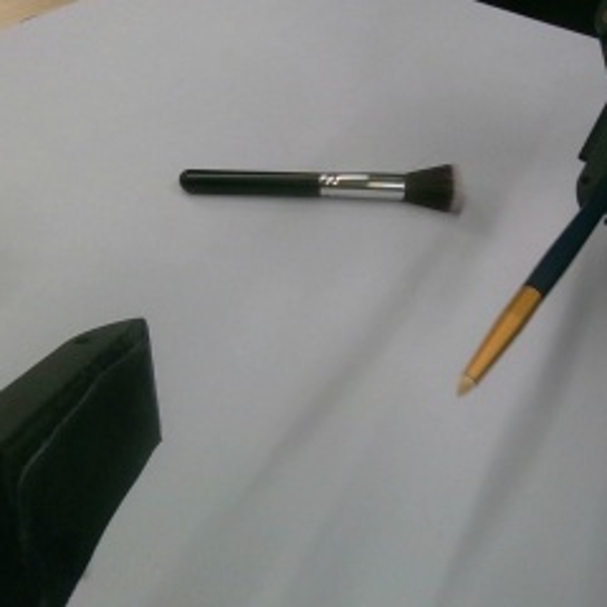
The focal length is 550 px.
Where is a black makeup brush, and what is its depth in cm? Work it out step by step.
Pixel: (423, 188)
Edges: (183, 188), (456, 188)
Apparent size = 456 − 183 = 273 px
True size ≈ 14.4 cm
Depth = focal length × true size ÷ apparent size = 550 × 14.4 ÷ 273 = 29.0 cm
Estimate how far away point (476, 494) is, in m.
0.203
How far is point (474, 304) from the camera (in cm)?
26.2
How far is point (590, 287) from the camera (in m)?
0.277
